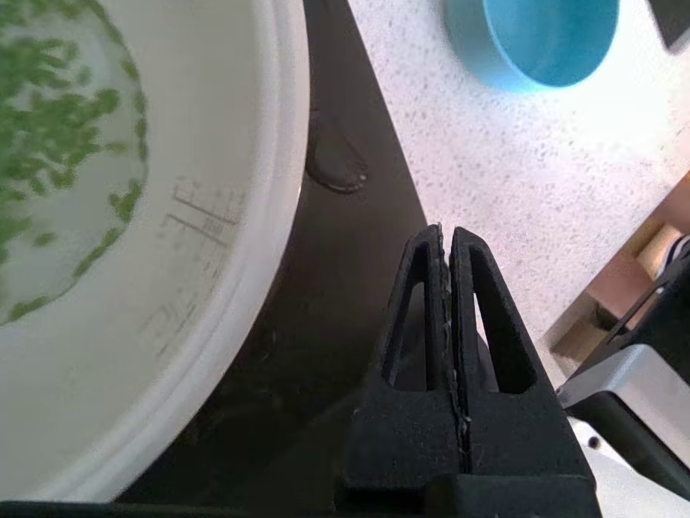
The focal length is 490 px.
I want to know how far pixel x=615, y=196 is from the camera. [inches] 16.1
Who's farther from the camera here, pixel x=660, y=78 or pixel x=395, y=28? pixel x=660, y=78
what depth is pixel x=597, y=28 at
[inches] 13.0
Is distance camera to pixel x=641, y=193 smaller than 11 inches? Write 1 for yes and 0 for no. 0
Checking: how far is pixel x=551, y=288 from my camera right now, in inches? 15.5
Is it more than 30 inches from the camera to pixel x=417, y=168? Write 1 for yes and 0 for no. 0
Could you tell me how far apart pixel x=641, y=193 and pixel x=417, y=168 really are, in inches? 9.0
